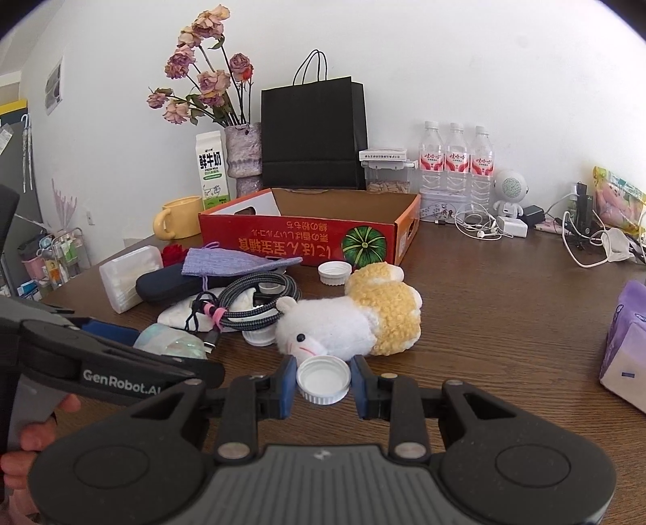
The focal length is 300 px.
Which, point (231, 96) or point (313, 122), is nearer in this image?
point (313, 122)

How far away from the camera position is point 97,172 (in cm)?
115.8

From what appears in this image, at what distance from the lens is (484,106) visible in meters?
0.547

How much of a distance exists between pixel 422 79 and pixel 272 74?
0.419 meters

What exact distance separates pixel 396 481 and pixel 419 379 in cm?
18.9

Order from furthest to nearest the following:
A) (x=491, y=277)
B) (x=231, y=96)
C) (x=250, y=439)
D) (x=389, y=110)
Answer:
(x=231, y=96) → (x=389, y=110) → (x=491, y=277) → (x=250, y=439)

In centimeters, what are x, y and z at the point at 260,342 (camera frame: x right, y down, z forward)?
(-5.8, 4.6, 26.7)

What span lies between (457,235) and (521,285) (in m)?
0.207

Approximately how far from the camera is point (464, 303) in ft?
1.033

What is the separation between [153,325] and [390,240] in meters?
0.272

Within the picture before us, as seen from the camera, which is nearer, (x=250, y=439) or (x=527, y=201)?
(x=250, y=439)

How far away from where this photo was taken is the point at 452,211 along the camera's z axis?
58.5 centimetres

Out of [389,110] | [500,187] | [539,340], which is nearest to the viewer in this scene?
[539,340]

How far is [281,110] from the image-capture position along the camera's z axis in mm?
642

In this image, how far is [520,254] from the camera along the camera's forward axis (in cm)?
44.1

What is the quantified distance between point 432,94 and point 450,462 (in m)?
0.780

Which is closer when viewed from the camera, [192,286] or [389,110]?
[192,286]

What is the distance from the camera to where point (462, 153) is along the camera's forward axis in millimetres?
590

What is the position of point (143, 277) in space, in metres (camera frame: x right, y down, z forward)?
(-0.221, -0.017, 0.322)

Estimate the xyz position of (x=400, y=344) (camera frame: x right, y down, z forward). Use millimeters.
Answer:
(61, 43, 233)

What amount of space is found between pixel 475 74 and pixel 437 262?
0.534m

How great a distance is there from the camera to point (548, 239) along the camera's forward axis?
20.20 inches

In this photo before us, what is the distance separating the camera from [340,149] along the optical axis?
632 millimetres
